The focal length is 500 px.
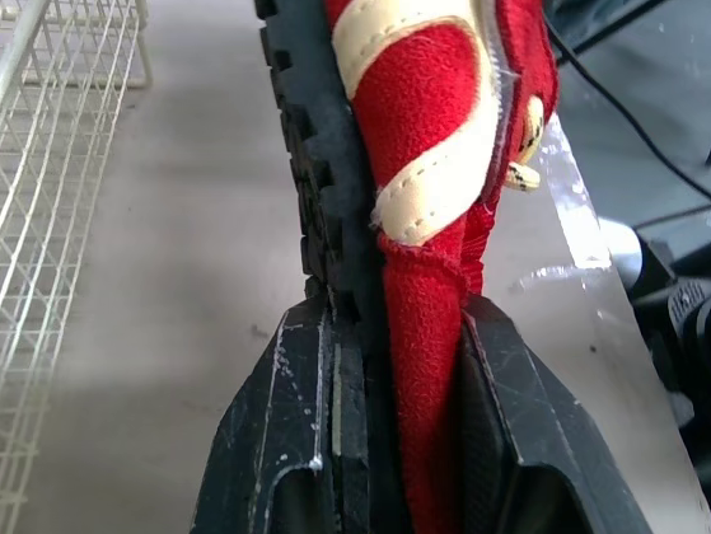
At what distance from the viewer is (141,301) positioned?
0.203 metres

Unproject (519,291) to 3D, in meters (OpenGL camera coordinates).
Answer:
(0.078, -0.011, -0.238)

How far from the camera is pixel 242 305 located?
8.25 inches

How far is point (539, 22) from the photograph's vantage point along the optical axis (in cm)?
9.2

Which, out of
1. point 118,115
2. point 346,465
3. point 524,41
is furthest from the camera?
point 118,115

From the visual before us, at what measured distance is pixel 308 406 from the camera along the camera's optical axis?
0.063 m

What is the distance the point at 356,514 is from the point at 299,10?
0.080m

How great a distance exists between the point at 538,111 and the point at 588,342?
0.162 m

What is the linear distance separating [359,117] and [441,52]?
0.051 ft

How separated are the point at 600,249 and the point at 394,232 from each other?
8.94 inches

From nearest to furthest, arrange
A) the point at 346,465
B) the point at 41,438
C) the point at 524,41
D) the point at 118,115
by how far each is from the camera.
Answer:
the point at 346,465, the point at 524,41, the point at 41,438, the point at 118,115

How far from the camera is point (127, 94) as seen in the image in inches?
10.37

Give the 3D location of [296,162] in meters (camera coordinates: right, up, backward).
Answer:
(-0.011, 0.019, -0.092)

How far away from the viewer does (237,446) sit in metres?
0.060

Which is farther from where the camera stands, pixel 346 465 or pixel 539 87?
pixel 539 87

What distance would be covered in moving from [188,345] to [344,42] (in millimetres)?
150

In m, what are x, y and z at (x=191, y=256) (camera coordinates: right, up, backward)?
(-0.073, 0.005, -0.219)

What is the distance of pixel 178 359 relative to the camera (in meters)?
0.193

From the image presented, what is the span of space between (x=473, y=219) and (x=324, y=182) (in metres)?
0.025

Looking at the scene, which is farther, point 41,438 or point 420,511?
point 41,438

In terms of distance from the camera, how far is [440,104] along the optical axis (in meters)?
0.073

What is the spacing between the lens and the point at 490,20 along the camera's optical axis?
7.9 cm
